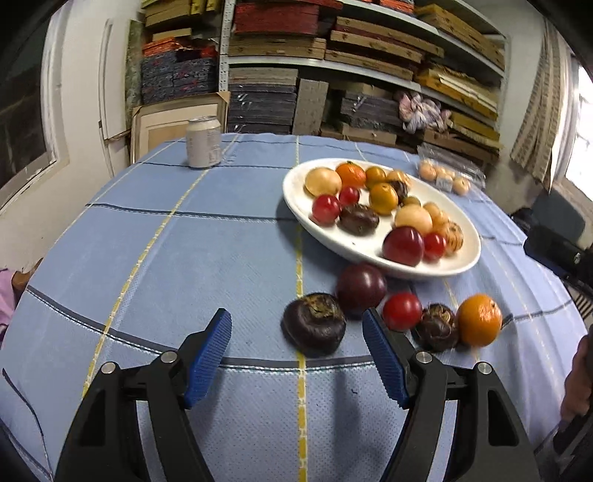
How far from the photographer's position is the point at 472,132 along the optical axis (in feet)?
3.281

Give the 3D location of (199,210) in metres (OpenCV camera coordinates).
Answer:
(-0.120, -0.052, 0.260)

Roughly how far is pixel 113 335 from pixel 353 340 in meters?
0.187

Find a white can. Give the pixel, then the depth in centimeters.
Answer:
(203,142), 32.7 centimeters

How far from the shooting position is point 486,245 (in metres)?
0.275

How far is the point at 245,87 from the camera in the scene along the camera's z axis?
1.028m

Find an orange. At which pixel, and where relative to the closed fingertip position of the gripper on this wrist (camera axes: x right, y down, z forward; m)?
(479, 319), offset (0.146, 0.019, 0.004)

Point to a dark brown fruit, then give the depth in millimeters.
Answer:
(314, 326), 139 millimeters

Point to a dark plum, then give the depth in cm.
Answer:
(403, 246), 18.4 cm

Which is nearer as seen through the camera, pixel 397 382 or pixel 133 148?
pixel 397 382

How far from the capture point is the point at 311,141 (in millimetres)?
534

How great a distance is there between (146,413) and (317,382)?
0.380 ft

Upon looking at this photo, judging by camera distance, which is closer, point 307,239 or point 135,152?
point 307,239

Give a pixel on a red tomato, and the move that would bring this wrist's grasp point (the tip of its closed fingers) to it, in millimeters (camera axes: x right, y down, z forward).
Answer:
(401,310), offset (75, 7, 18)

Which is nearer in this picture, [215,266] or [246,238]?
[215,266]

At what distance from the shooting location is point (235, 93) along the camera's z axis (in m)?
1.049

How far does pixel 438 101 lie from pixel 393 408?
1643mm

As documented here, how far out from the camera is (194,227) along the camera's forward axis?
23.4 centimetres

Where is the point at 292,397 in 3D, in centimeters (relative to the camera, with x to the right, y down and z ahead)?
(-0.3, 9.0, 12.1)

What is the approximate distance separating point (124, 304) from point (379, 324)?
0.192m

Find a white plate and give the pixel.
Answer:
(296, 185)

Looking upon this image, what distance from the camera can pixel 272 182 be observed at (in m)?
0.330

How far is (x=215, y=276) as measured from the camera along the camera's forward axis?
187 millimetres
